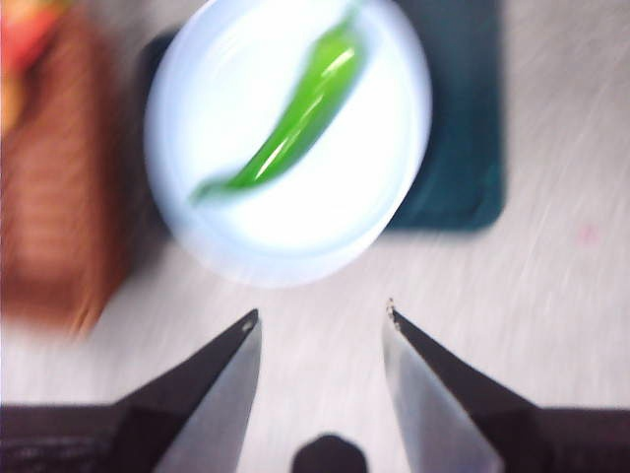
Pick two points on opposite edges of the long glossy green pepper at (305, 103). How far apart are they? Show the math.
Physical span ~ 13.0 cm
Edges: (234, 190), (361, 36)
Span in pixels = sqrt((361 - 234)**2 + (190 - 36)**2) = 200 px
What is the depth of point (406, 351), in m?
0.106
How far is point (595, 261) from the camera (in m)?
0.243
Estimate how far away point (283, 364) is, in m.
0.332
